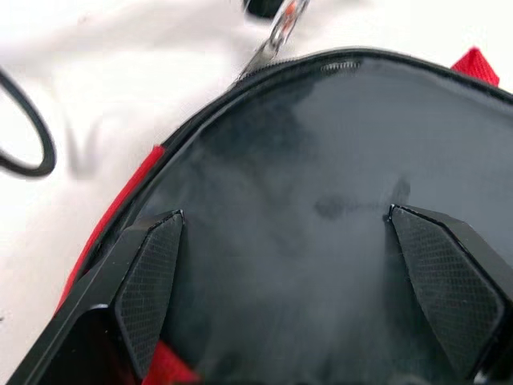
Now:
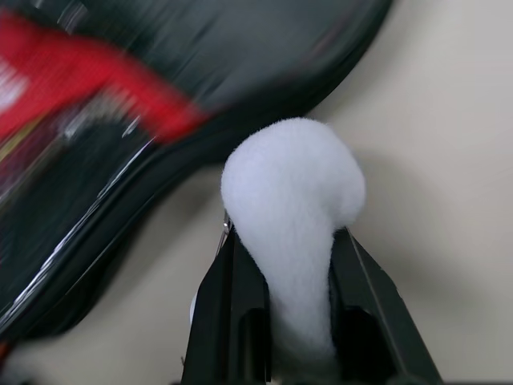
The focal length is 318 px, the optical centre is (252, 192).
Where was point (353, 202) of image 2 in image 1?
moved
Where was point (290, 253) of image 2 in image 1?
out of view
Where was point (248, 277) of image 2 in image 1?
on the gripper
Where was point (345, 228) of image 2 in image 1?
on the gripper
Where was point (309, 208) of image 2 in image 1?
out of view
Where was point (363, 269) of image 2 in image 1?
on the gripper
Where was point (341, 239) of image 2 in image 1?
on the gripper
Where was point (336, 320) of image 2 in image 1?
on the gripper
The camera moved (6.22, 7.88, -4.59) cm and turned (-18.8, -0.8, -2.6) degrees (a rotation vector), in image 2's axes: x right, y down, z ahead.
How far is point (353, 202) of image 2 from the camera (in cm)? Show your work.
Same point in image 1: it moved, so can't triangulate
Depth by eye ≈ 7.5 cm
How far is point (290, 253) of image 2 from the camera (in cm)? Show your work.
Same point in image 1: out of view, so can't triangulate
Depth by eye ≈ 6.2 cm
